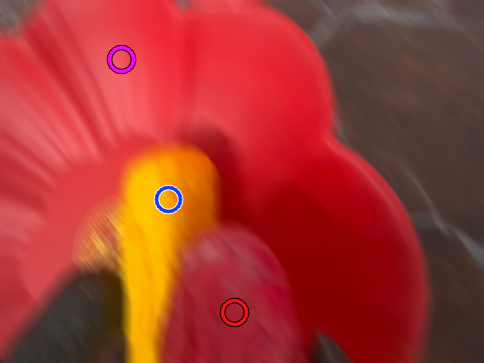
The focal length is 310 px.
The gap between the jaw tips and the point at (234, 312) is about 18 mm.
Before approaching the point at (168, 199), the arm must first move 18 mm left and 20 mm up.
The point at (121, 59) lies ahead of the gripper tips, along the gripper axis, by 111 mm.
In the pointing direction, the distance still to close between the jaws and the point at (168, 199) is 48 mm.
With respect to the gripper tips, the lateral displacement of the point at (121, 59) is 48 mm left.
